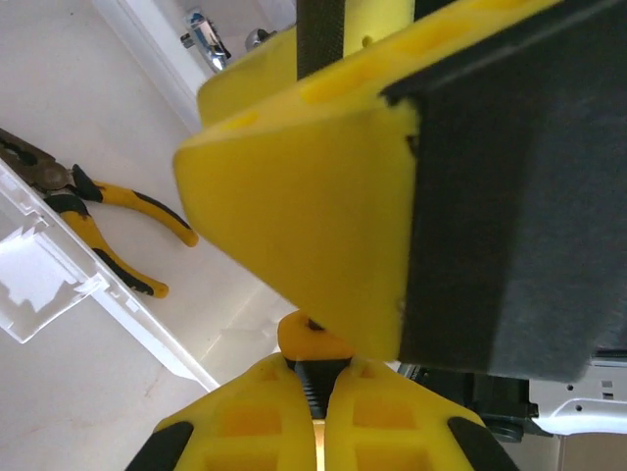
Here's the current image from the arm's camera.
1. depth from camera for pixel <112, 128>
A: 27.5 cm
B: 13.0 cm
A
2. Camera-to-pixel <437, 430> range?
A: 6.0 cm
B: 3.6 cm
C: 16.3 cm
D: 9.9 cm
A
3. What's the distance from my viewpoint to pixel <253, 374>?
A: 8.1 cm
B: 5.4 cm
A
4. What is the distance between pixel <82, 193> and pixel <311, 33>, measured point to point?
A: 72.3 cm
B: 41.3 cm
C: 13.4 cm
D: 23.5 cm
D
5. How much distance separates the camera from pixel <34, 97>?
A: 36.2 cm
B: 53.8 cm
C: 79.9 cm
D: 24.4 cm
D
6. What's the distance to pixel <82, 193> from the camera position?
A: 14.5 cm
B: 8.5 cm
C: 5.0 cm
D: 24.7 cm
D
